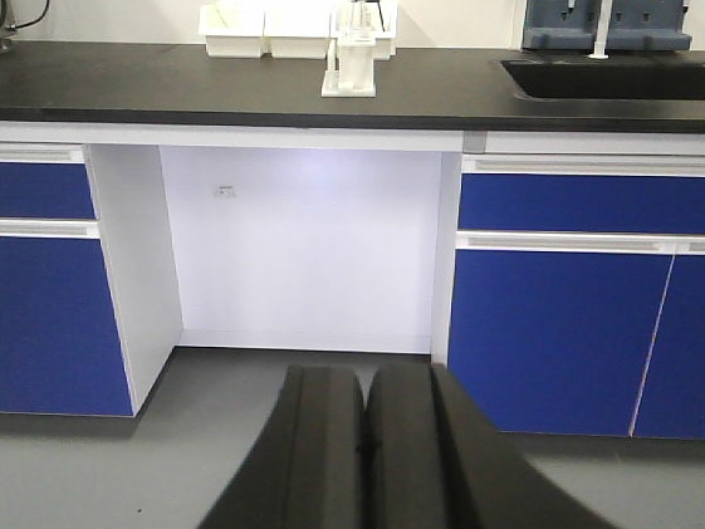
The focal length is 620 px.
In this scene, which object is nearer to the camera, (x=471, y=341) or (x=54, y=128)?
(x=54, y=128)

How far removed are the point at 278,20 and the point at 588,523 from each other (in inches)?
67.67

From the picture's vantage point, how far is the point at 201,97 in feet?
3.678

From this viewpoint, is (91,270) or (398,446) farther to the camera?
(91,270)

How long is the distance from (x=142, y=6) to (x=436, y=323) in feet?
3.784

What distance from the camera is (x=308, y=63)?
1427 millimetres

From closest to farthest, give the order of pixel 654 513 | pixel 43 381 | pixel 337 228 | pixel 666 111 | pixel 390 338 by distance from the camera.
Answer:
pixel 666 111
pixel 654 513
pixel 43 381
pixel 337 228
pixel 390 338

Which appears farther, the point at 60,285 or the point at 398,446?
the point at 60,285

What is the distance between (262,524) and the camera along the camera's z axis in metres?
0.073

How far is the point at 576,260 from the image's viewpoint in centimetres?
112.3

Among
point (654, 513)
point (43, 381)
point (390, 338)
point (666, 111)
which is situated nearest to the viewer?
point (666, 111)

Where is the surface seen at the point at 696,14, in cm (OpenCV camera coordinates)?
(89.6, -65.2, 160.2)

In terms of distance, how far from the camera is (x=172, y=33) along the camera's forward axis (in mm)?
1704

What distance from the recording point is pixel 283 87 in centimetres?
119.7

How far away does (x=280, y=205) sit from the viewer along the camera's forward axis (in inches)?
59.34

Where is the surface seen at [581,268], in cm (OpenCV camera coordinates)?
(41.4, 0.7, 112.9)

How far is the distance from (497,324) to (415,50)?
0.809m

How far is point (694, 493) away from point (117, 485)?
1134 millimetres

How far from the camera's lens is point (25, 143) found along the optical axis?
109.5cm

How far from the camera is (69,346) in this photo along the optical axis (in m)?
1.287

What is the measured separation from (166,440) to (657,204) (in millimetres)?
1095

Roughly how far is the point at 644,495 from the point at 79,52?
5.283ft

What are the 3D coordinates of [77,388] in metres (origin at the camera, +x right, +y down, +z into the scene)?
(-0.576, 0.260, 1.335)
